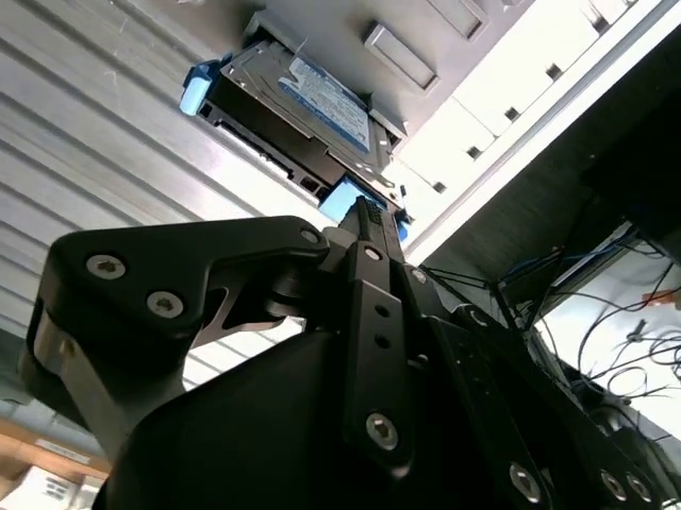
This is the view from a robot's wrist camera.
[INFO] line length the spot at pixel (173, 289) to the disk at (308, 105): 15 cm
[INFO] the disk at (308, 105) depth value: 21 cm
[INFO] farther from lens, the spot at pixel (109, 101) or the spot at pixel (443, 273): the spot at pixel (443, 273)
